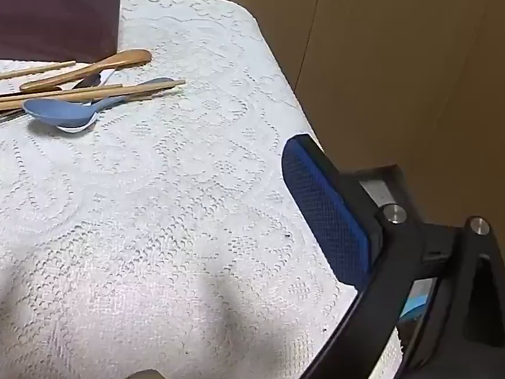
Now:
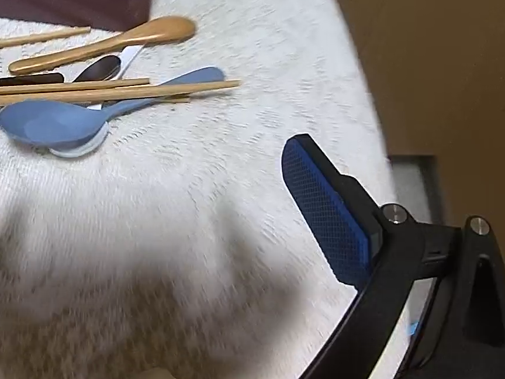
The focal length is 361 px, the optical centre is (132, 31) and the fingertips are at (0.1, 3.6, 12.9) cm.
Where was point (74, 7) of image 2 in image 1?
[61, 50]
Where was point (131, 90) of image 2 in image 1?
[110, 91]
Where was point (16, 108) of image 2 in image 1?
[31, 106]
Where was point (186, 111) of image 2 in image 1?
[149, 104]
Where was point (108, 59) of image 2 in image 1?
[91, 78]
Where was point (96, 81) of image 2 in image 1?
[85, 88]
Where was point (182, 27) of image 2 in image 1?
[142, 55]
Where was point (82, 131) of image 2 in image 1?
[79, 117]
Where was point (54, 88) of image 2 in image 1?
[56, 93]
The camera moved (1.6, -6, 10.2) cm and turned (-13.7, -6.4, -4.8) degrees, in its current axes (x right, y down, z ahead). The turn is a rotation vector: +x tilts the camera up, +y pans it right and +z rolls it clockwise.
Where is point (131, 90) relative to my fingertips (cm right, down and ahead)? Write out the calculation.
In image 1: (110, 91)
Lens distortion: small
Without the rotation = (110, 91) rotated by (13.7, 6.4, 4.8) degrees = (149, 4)
Disparity in y = 4 - 90 = -86 px
Pixels from centre = 4 - 31 = -27 px
Depth = (focal length * move down - pixels from centre * move ahead) / disparity = (361 * (-6) - (-27) * 10.2) / (-86) = (-2166 - (-275.4)) / (-86) = -1890.6 / (-86) = 22.0 cm
Right of the camera = (x - centre x) * depth / focal length = (131 - 132) * 22.0 / 361 = -0.1 cm
Down from the camera = (y - centre y) * depth / focal length = (90 - 31) * 22.0 / 361 = 3.6 cm
Offset = (right, down, depth) - fingertips = (-0.1, 3.6, 22.0) - (0.1, 3.6, 12.9) = (-0.2, 0.0, 9.1) cm
Would the fingertips close on that exact spot? no
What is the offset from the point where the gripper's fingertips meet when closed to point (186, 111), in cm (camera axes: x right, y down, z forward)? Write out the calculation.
In image 1: (149, 104)
Lens distortion: small
Without the rotation = (149, 104) rotated by (13.7, 6.4, 4.8) degrees = (187, 20)
Disparity in y = 20 - 111 = -91 px
Pixels from centre = 20 - 31 = -11 px
Depth = (focal length * move down - pixels from centre * move ahead) / disparity = (361 * (-6) - (-11) * 10.2) / (-91) = (-2166 - (-112.2)) / (-91) = -2053.8 / (-91) = 22.6 cm
Right of the camera ≈ 3.4 cm
Down from the camera ≈ 5.2 cm
Offset = (right, down, depth) - fingertips = (3.4, 5.2, 22.6) - (0.1, 3.6, 12.9) = (3.3, 1.6, 9.7) cm
Would the fingertips close on that exact spot? no
